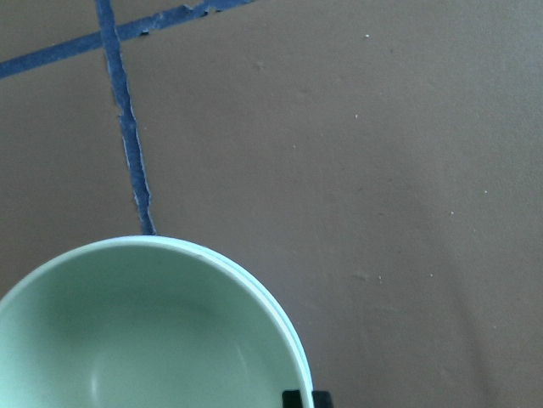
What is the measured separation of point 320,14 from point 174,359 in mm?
196

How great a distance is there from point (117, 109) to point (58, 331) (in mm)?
122

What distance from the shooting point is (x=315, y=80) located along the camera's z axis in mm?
213

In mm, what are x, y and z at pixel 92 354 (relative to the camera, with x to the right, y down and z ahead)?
(-87, 73, 188)

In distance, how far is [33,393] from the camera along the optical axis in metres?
0.172

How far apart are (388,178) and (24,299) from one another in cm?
17.7

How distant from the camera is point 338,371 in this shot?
203mm

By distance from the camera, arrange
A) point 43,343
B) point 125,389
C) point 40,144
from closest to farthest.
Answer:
point 43,343, point 125,389, point 40,144

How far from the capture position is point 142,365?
0.193 meters

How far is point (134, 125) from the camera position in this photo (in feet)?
0.733

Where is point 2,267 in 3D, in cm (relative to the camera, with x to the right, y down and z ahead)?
(-15.7, 3.8, 22.8)

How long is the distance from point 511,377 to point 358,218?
108 millimetres

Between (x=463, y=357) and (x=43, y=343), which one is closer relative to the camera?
(x=43, y=343)

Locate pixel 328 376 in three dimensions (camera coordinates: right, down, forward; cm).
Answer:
(2.9, 9.0, 20.3)

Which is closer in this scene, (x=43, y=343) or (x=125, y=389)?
(x=43, y=343)

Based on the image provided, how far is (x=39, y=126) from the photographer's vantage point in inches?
9.07

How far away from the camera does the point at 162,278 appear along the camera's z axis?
0.592 ft

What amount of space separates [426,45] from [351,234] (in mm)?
107

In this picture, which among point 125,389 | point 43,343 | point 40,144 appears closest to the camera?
point 43,343

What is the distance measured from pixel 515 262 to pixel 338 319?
0.093 meters

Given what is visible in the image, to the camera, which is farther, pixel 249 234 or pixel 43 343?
pixel 249 234

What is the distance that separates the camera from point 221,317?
19.2cm

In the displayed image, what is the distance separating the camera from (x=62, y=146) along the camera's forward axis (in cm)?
22.8
